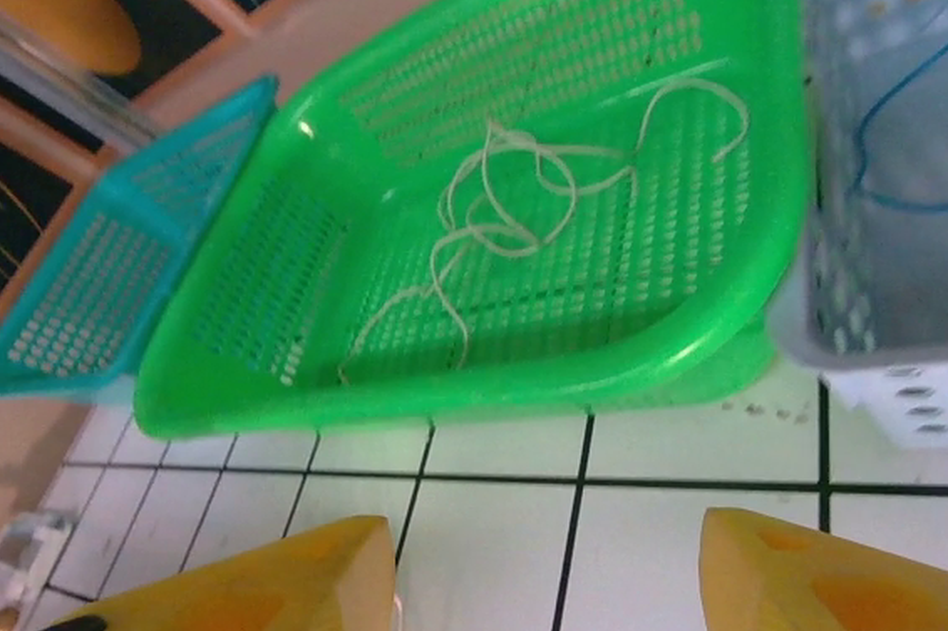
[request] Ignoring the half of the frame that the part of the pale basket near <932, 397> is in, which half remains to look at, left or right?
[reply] left
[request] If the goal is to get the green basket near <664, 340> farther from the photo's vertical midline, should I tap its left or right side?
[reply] left
